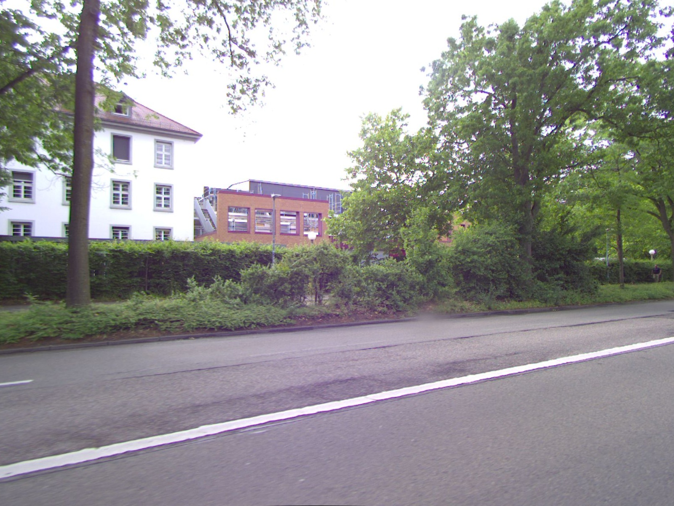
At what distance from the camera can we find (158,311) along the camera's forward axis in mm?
9548

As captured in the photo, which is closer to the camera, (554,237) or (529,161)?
(529,161)

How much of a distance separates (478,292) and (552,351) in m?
9.01

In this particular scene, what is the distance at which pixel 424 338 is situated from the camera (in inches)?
329

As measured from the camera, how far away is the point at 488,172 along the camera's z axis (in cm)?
1833

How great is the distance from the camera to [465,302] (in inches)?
597

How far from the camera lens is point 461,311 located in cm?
1420

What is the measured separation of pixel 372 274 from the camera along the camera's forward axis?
14269 millimetres

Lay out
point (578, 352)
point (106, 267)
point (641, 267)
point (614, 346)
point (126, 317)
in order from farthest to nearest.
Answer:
point (641, 267), point (106, 267), point (126, 317), point (614, 346), point (578, 352)

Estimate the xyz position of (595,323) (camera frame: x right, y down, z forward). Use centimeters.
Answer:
(636, 168, 1052)

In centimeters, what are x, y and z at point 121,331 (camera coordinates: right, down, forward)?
(-467, 162, 879)

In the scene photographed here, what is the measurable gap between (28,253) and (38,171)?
50.5 feet

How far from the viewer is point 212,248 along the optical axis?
1877 cm

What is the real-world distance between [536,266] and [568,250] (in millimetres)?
2009

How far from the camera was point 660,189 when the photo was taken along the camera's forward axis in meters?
24.1

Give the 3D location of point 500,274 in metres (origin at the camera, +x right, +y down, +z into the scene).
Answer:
(6.59, 0.84, 17.06)

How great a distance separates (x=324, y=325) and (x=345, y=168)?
1862 cm

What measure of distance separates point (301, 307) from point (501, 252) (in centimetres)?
938

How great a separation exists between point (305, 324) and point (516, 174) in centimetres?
1284

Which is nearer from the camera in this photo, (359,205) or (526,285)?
(526,285)

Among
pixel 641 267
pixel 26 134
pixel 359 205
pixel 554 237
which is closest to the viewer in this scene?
pixel 26 134

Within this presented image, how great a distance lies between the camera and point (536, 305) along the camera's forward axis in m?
16.5

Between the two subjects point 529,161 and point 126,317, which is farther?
point 529,161
